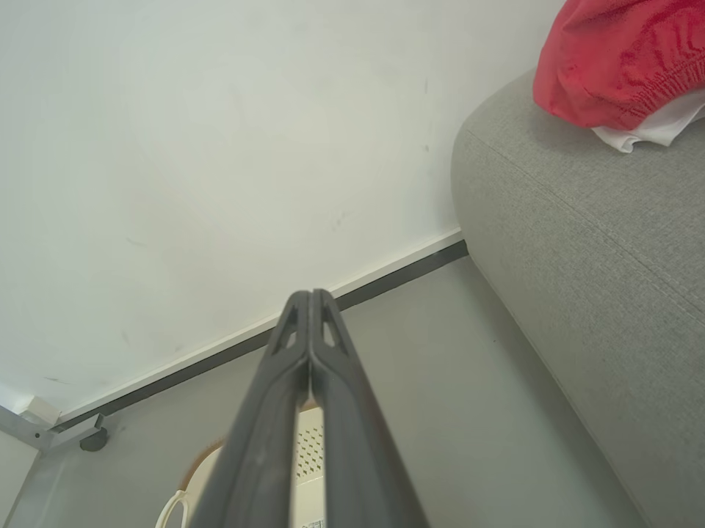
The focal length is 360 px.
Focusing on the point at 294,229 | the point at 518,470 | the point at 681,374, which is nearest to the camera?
the point at 681,374

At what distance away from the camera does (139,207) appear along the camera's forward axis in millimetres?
617

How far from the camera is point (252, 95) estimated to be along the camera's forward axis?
1.819ft

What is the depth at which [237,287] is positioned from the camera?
736mm

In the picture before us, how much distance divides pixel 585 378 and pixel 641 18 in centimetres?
26.0

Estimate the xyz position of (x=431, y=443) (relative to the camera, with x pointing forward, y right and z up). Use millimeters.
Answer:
(526, 118, -268)

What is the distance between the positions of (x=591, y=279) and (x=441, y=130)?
0.422 metres

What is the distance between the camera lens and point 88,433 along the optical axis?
2.506ft

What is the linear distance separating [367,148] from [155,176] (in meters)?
0.360

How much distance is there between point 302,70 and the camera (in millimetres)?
547

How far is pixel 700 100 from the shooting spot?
0.245 meters

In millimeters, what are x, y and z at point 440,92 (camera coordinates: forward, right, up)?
(593, 136, 268)

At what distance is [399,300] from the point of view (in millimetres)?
776

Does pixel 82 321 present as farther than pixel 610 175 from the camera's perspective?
Yes

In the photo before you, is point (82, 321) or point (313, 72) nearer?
point (313, 72)

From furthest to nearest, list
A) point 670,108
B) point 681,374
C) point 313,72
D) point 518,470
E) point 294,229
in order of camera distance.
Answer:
point 294,229 → point 313,72 → point 518,470 → point 670,108 → point 681,374

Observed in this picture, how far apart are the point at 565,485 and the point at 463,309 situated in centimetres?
31.9

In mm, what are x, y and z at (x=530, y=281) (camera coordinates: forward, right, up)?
(356, 169, -17)

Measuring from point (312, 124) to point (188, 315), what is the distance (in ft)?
1.560

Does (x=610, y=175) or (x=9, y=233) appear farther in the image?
(x=9, y=233)

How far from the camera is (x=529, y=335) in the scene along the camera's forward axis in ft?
1.385

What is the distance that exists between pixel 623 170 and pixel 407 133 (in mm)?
386

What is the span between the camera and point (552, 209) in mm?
320
